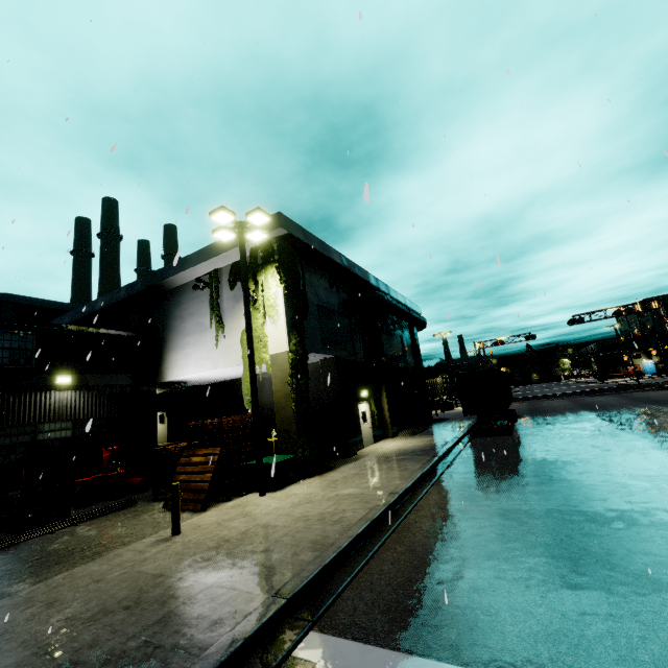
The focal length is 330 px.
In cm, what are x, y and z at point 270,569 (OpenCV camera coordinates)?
(-109, 408, 579)

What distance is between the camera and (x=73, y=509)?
13336mm

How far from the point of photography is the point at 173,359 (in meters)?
17.6

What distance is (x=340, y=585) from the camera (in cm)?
537

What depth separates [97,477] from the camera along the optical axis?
1431cm

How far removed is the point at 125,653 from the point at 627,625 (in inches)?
235

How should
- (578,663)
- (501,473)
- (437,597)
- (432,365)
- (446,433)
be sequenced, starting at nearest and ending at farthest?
(578,663)
(437,597)
(501,473)
(446,433)
(432,365)

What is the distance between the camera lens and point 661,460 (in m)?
9.94

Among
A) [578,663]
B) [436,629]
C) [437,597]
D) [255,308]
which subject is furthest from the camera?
[255,308]

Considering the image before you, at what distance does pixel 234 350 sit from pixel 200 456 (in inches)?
204

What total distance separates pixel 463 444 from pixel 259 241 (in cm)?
1388

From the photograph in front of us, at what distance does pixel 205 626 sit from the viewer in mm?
4426

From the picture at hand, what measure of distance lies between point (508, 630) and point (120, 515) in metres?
12.4

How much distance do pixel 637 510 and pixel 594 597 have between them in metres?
3.65

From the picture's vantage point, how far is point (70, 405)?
14.7 metres

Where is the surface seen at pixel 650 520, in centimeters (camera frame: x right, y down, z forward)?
(599, 352, 631)

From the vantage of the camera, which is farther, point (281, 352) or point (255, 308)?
point (255, 308)

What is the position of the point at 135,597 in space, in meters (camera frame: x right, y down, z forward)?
(-3.24, 4.29, 5.44)

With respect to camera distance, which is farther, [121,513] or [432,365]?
[432,365]

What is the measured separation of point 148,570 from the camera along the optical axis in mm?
6402

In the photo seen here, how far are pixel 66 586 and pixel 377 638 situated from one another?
5.94 meters

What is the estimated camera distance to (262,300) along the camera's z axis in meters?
15.0

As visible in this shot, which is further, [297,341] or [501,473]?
[297,341]
